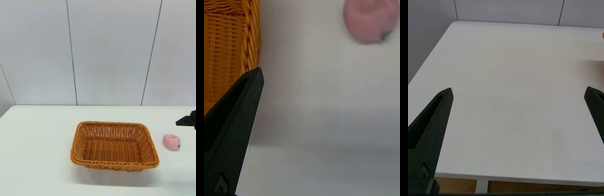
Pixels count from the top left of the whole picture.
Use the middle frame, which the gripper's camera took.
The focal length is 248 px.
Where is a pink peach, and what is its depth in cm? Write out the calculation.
Position in the image: (372, 13)
Opposite edges: (344, 3), (397, 24)
Size in the image = √((397 − 344)² + (24 − 3)²) = 57 px
Real size ≈ 6.7 cm
Depth = focal length × real size / size in the image = 248 × 6.7 / 57 = 29.2 cm
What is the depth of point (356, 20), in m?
0.29
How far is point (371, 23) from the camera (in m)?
0.28
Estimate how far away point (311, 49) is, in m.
0.33
